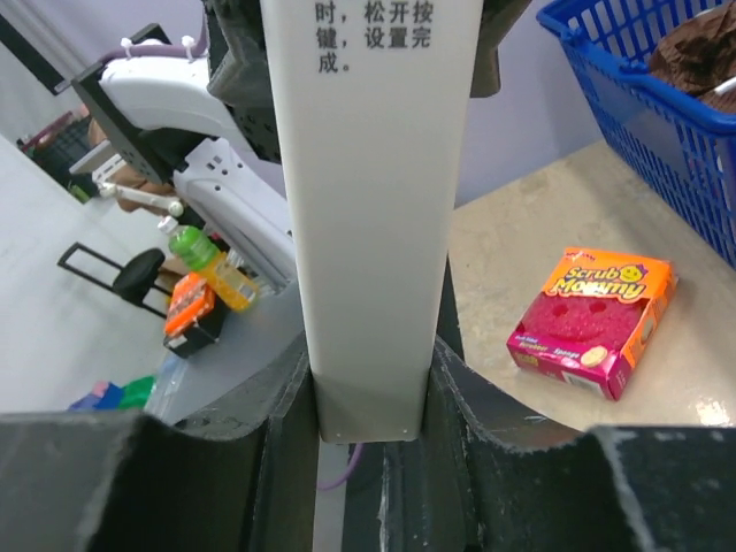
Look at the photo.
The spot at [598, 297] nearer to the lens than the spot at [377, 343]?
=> no
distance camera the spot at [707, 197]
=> The spot at [707, 197] sits about 14.5 in away.
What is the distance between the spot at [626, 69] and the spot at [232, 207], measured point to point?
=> I get 14.7 in.
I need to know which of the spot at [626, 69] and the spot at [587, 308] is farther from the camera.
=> I think the spot at [587, 308].
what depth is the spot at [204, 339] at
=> Somewhere near 33.1 in.
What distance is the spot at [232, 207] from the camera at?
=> Around 18.2 in.
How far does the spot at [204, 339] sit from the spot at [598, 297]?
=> Around 26.8 in.
